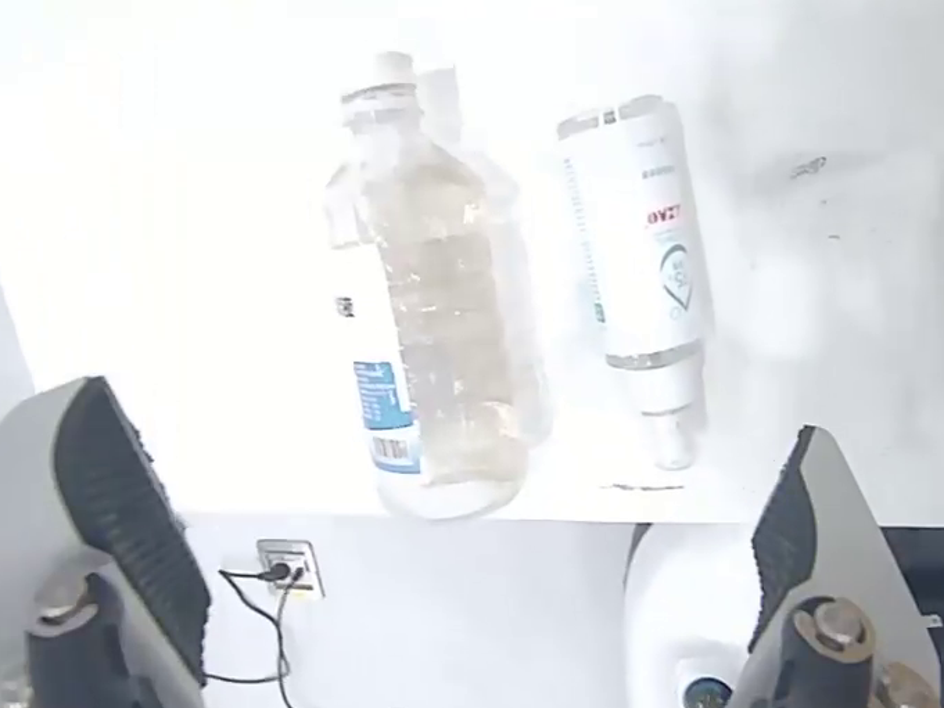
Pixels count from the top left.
(1) Does the white spray bottle at (643, 244) measure less than 7 centimetres from side to side?
[A] No [B] Yes
Solution: B
(2) So how long's the white spray bottle at (643, 244)?
[A] 8.8 centimetres [B] 14.5 centimetres
Solution: B
(3) what depth is the white spray bottle at (643, 244) at
[A] 16.5 centimetres [B] 23.5 centimetres
Solution: B
